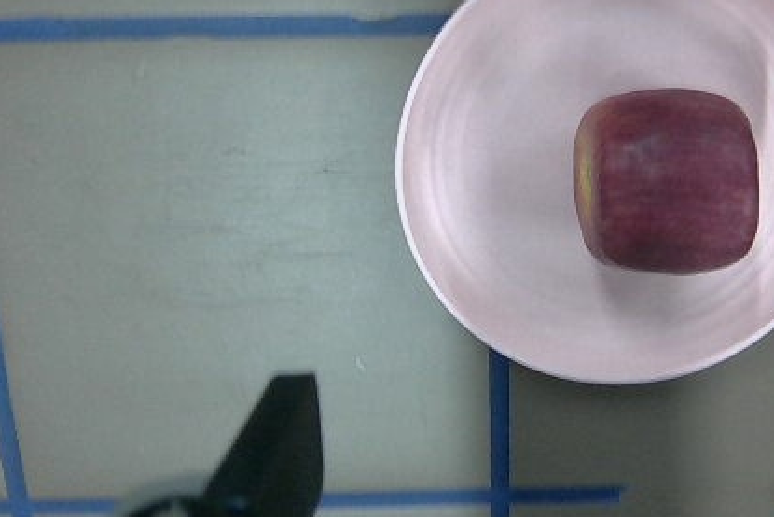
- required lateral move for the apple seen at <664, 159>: Right.
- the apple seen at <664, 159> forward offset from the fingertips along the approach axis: 6.6 in.
